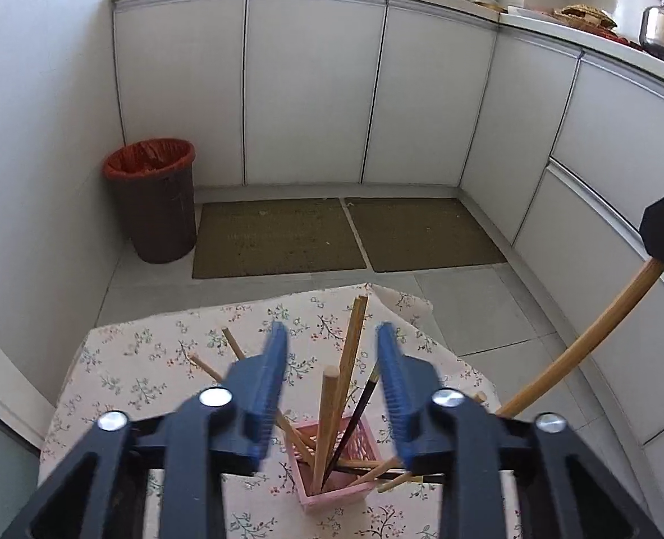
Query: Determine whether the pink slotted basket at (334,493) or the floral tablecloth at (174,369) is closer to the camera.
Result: The pink slotted basket is the nearer one.
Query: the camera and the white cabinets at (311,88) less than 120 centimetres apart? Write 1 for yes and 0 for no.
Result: 1
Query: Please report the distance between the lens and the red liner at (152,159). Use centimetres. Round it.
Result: Estimated at 89 centimetres.
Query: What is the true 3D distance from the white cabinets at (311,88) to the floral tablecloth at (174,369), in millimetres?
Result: Roughly 859 millimetres in a straight line.
